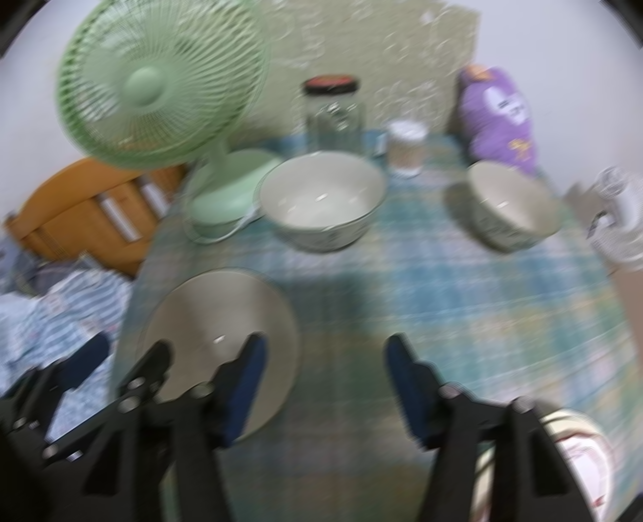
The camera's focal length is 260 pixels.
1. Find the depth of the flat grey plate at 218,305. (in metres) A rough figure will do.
about 0.19 m
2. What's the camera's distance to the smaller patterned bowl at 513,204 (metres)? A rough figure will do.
about 0.26 m
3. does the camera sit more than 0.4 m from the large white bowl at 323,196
no
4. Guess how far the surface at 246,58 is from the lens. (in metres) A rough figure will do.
about 0.17 m
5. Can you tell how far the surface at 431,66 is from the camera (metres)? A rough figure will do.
about 0.32 m
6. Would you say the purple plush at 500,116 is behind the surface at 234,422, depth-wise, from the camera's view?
yes
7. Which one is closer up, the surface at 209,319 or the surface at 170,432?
the surface at 170,432
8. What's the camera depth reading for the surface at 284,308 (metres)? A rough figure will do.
about 0.17 m
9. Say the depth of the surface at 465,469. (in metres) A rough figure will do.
about 0.04 m
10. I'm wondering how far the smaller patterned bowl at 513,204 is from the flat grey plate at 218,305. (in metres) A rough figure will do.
about 0.35 m
